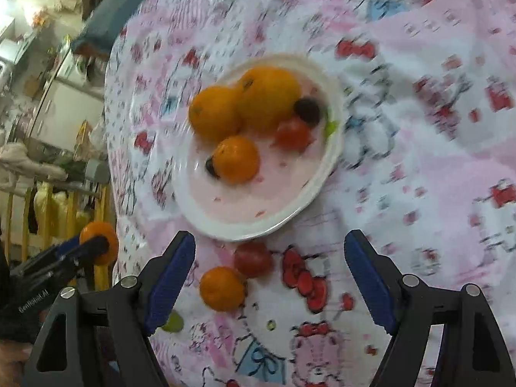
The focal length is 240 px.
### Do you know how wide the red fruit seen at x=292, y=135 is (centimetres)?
3

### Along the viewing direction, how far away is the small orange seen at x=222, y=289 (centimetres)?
19

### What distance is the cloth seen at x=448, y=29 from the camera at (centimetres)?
13

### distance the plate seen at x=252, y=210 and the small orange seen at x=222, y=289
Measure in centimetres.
8

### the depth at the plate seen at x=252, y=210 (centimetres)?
21

